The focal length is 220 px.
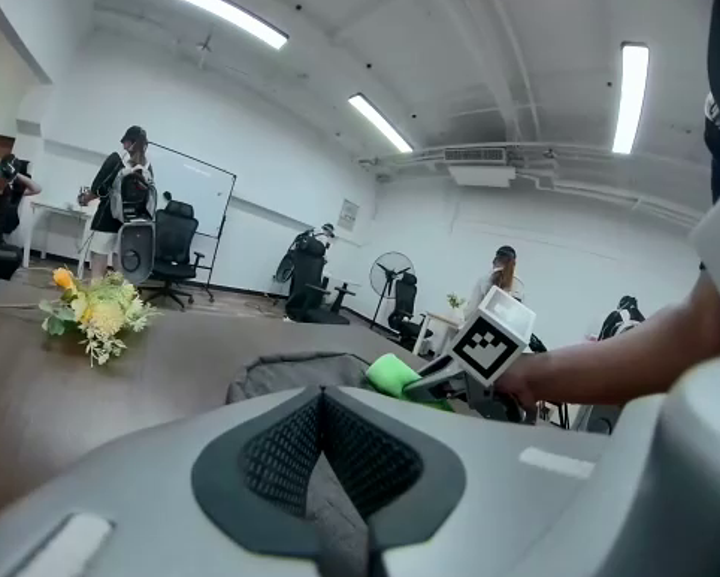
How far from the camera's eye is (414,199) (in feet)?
13.645

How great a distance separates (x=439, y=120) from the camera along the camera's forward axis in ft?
8.994

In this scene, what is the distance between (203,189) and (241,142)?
91.7cm

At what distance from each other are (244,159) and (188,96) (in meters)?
1.147

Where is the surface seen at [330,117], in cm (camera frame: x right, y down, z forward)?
(-36.1, -266.2, 296.3)

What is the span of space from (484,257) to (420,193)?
5.583 ft

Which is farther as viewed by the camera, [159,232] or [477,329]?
[159,232]

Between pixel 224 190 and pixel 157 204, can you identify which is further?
pixel 224 190

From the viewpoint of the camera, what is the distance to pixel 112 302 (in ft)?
0.757

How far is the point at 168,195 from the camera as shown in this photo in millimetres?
1857

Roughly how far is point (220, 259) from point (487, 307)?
3.319 m

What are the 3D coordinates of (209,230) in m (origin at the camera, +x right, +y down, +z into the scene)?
(-1.847, -0.720, 2.355)

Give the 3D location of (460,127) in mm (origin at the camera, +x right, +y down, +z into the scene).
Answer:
(1533, -2258, 2765)

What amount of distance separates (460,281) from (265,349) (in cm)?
352.4

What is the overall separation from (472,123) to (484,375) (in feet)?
11.983

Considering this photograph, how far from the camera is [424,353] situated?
3.334m

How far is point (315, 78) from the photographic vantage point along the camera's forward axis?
7.237 feet

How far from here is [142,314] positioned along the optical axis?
0.989 ft

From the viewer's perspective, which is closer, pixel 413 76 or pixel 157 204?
pixel 157 204

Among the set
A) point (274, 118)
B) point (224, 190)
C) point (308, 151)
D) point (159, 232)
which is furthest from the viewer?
point (308, 151)

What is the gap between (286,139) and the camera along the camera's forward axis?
2.912 m

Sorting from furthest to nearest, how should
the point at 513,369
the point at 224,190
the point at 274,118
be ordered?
the point at 274,118, the point at 224,190, the point at 513,369

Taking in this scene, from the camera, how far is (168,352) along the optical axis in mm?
292
